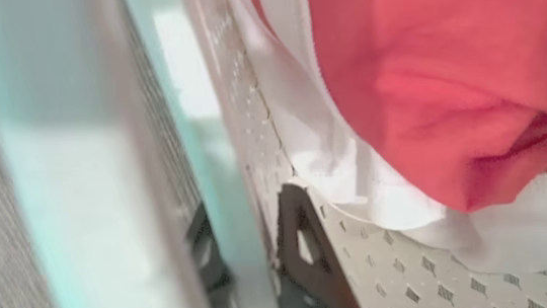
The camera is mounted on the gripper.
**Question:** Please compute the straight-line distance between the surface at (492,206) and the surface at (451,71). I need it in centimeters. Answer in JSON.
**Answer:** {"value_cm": 5.5}

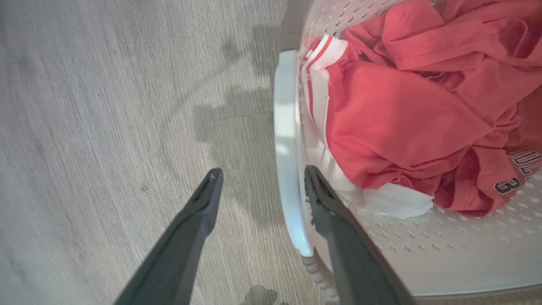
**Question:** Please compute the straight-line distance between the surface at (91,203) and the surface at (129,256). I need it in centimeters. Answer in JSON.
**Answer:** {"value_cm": 10.6}

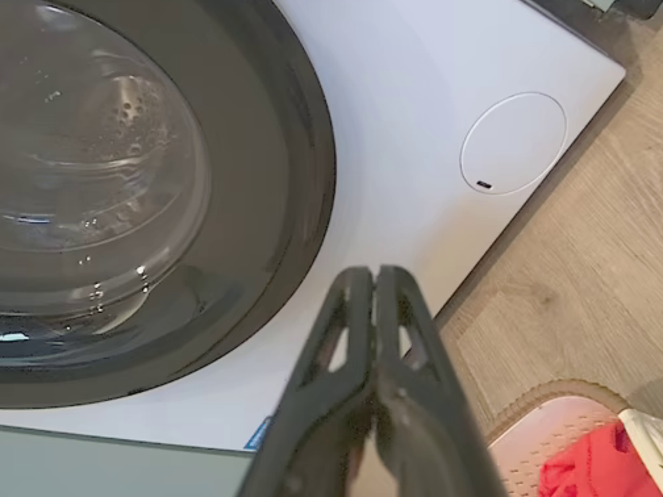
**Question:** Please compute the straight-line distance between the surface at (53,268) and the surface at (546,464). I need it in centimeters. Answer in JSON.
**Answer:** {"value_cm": 45.1}

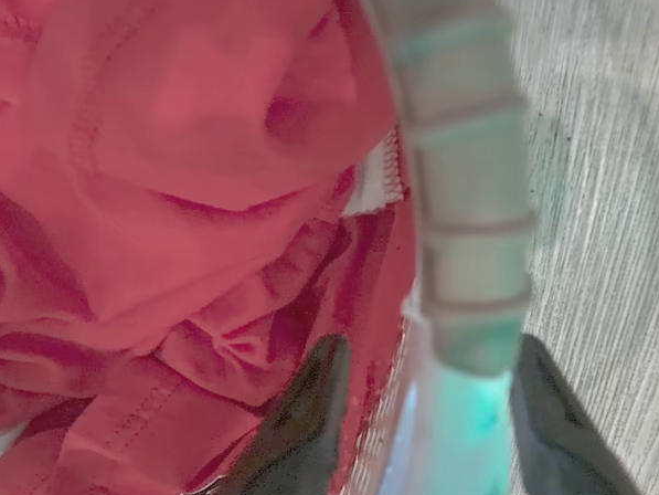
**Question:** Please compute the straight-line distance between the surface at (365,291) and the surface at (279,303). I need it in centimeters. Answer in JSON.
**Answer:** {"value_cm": 2.8}

